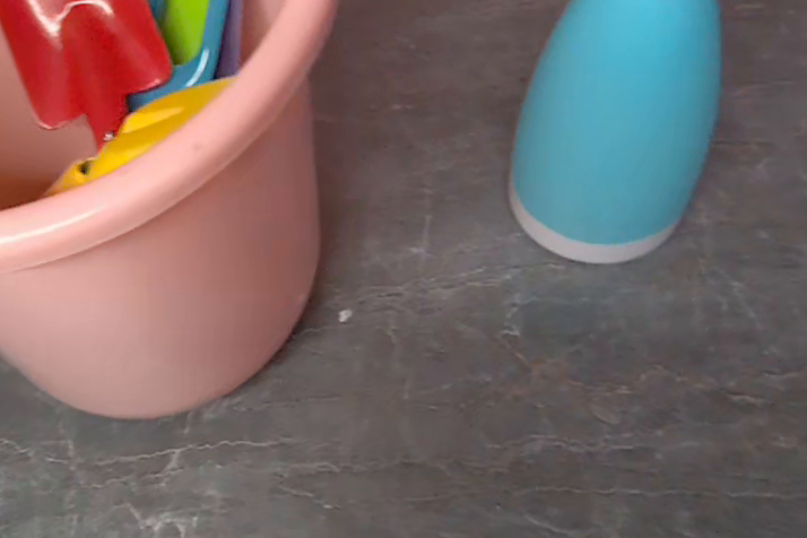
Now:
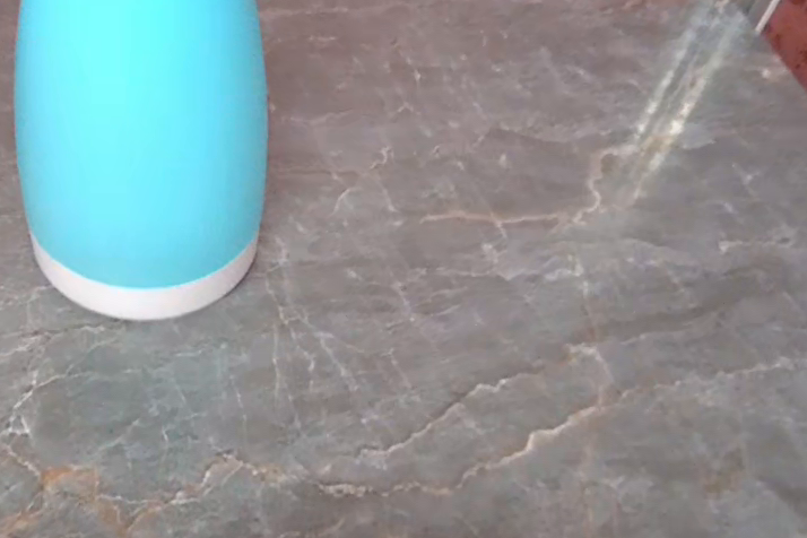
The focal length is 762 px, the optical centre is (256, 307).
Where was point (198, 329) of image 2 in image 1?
[634, 272]
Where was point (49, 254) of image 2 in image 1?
[529, 215]
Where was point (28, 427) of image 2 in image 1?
[517, 331]
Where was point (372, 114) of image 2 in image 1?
[794, 85]
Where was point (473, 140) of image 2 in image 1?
out of view
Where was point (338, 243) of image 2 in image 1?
[753, 207]
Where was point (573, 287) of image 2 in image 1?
out of view
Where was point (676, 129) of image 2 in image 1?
out of view
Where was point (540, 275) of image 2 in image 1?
out of view
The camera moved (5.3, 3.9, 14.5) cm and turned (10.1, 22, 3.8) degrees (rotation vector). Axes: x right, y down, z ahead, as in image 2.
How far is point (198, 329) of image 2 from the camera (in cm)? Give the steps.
Match in image 1: (634, 272)
Lens distortion: small
Corrected for the turn = (634, 272) rotated by (-10.1, -22, -3.8) degrees = (316, 392)
Disparity in x = 316 - 198 = 118 px
Pixels from centre = 316 - 256 = 60 px
Depth = (focal length * move right - pixels from centre * move ahead) / disparity = (762 * 5.3 - 60 * 14.5) / 118 = (4038.6 - 870) / 118 = 3168.6 / 118 = 26.9 cm
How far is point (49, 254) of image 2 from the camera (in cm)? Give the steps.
Match in image 1: (529, 215)
Lens distortion: small
Corrected for the turn = (529, 215) rotated by (-10.1, -22, -3.8) degrees = (222, 345)
Disparity in x = 222 - 49 = 173 px
Pixels from centre = 222 - 256 = -34 px
Depth = (focal length * move right - pixels from centre * move ahead) / disparity = (762 * 5.3 - (-34) * 14.5) / 173 = (4038.6 - (-493)) / 173 = 4531.6 / 173 = 26.2 cm
